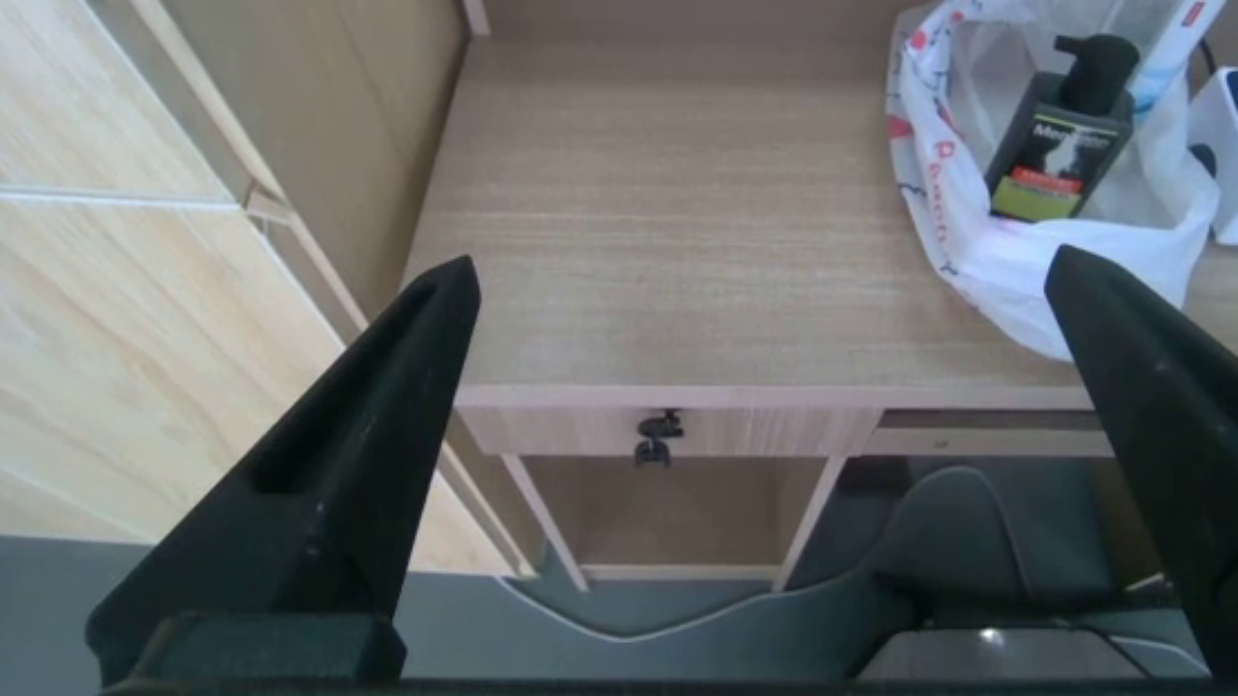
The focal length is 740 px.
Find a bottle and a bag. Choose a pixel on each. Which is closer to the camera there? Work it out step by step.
Bottle: at (1071, 128), depth ≈ 42.6 cm
Bag: at (971, 45), depth ≈ 56.5 cm
Depths: 42.6 < 56.5
Closer to the camera: bottle
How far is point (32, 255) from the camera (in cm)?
40.8
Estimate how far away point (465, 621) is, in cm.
99.3
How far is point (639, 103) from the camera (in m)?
0.56
